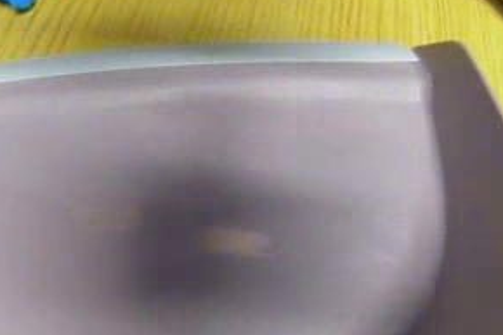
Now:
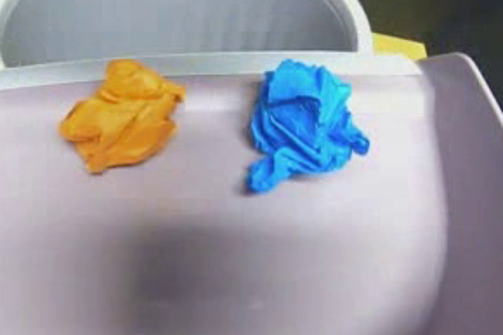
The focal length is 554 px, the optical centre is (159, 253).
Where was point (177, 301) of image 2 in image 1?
moved
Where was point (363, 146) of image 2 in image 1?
moved
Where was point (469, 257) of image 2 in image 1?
moved
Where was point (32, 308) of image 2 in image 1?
moved
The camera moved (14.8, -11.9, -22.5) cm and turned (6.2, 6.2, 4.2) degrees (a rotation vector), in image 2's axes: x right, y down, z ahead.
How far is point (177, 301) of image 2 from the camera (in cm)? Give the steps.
In image 1: it moved, so can't triangulate
Depth by eye ≈ 16.5 cm
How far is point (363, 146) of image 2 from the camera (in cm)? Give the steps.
In image 1: it moved, so can't triangulate
Depth by eye ≈ 16.6 cm
